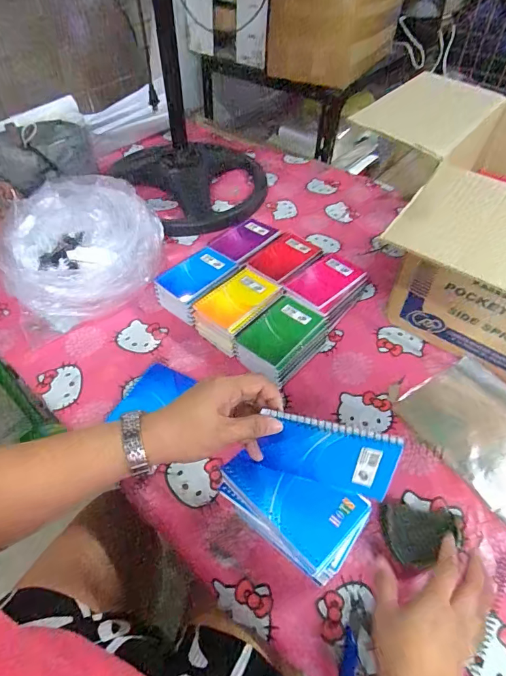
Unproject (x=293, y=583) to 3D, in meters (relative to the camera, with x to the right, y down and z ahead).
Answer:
(0.045, 0.277, 0.457)

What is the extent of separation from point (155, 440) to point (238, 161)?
900 mm

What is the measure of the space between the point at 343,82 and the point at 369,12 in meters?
0.154

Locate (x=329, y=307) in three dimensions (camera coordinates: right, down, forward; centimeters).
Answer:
(12.7, -5.0, 67.2)

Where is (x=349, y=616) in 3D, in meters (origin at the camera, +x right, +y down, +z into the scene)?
(0.103, 0.298, 0.434)

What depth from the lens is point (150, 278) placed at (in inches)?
28.42

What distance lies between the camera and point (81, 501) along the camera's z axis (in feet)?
1.110

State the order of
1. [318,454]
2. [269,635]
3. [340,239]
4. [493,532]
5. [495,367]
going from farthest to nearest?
1. [340,239]
2. [495,367]
3. [493,532]
4. [269,635]
5. [318,454]

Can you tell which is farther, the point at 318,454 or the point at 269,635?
the point at 269,635

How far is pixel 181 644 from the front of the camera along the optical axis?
17.98 inches

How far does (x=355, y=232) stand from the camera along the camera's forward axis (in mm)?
913

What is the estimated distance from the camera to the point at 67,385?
630mm

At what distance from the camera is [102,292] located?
682 millimetres

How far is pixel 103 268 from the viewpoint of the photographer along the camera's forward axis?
70.0 cm

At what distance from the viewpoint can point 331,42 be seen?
95.5 centimetres

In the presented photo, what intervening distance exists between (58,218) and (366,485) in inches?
26.46

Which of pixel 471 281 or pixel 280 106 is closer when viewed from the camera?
pixel 471 281

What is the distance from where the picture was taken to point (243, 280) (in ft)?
2.281

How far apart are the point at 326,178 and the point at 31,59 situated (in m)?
0.743

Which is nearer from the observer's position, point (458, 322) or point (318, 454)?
point (318, 454)

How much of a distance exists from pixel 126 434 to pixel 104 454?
23 millimetres

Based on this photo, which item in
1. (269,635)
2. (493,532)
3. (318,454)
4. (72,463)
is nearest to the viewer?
(72,463)

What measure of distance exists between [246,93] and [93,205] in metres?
0.705
